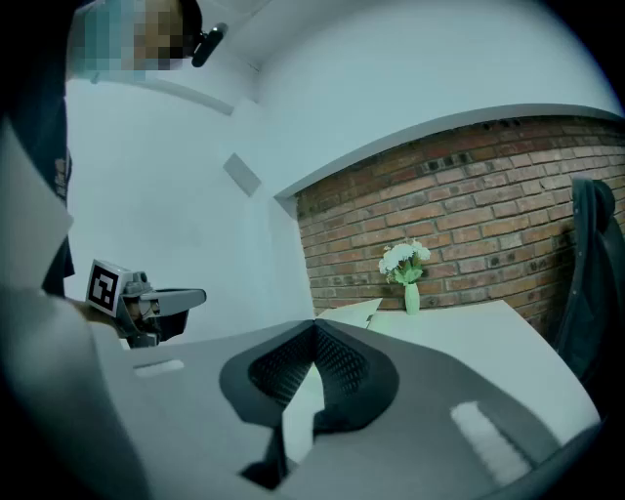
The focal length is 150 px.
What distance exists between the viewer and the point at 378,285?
60.5cm

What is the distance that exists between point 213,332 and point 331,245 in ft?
2.282

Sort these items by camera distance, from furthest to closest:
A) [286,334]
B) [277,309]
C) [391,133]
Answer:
[277,309] → [391,133] → [286,334]

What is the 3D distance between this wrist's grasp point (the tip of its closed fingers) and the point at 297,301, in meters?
0.701

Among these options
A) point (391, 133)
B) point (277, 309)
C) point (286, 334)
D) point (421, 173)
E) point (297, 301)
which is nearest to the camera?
point (286, 334)

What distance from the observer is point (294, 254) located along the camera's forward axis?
2.651 ft

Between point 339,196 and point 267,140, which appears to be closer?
point 339,196

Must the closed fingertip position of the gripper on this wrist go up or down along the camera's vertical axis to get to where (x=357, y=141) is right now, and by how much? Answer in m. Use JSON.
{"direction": "up", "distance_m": 0.453}

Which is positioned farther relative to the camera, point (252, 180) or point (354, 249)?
point (252, 180)

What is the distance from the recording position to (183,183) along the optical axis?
21.15 inches

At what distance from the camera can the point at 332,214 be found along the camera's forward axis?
2.388 ft

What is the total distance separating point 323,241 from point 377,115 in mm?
606

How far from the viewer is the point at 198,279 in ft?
1.783

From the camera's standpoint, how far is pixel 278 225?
770 mm

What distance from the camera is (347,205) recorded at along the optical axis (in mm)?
678

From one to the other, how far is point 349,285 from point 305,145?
0.696 m

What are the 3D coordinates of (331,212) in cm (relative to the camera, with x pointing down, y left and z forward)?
(-17.9, -8.4, 72.9)

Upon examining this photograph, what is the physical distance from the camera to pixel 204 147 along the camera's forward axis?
627 millimetres

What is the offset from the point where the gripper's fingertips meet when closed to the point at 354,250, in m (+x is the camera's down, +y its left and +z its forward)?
(-0.040, -0.192, 0.559)

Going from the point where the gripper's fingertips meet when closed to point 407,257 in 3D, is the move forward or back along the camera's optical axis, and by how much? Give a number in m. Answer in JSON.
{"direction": "forward", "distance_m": 0.344}

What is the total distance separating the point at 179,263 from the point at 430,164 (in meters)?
1.108

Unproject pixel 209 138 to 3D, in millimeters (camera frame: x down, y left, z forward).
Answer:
(-659, 634, 648)

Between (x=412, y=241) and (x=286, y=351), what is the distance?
60.4cm

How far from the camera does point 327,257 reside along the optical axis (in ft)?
2.473

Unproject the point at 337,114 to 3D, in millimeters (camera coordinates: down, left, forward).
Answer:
(-567, -95, 497)

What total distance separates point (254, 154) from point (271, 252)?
55.7cm

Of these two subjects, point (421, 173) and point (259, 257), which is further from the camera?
point (259, 257)
